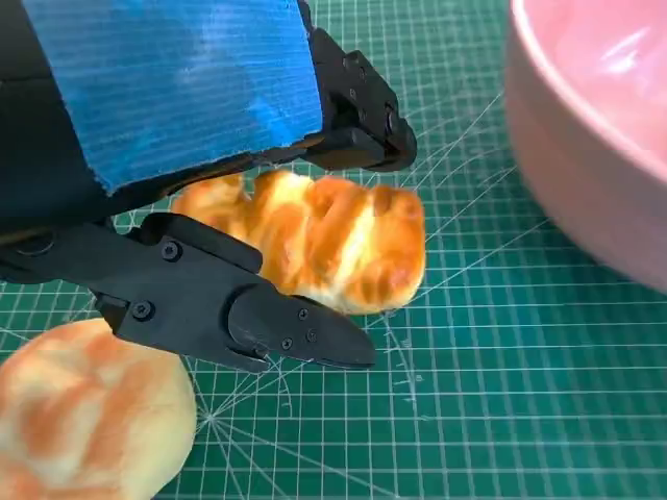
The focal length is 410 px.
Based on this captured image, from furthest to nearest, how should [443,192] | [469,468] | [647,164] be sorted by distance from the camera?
1. [443,192]
2. [469,468]
3. [647,164]

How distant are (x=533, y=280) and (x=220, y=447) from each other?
16.0cm

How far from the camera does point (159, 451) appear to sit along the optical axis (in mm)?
137

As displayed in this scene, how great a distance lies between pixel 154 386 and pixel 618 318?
198 millimetres

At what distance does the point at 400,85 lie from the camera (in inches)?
10.25

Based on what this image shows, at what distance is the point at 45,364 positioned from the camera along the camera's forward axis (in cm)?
13.4

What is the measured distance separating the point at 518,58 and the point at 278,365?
151 mm

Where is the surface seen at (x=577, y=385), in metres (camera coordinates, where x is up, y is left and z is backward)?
(-0.057, -0.104, -0.172)

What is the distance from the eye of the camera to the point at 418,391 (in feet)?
0.57

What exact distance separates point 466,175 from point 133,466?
0.20 metres

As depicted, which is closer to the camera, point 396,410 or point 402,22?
point 396,410

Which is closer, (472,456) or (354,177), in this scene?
(472,456)

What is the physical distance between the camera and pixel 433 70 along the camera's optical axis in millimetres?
266

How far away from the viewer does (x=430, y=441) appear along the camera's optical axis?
165mm

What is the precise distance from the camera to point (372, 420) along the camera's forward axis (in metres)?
0.17

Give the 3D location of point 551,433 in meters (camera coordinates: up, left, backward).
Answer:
(-0.074, -0.089, -0.164)

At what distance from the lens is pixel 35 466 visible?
0.401 ft

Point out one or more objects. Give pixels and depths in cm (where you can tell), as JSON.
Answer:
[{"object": "round bun", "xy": [83, 416], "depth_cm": 12.8}, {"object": "braided bread", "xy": [323, 239]}]
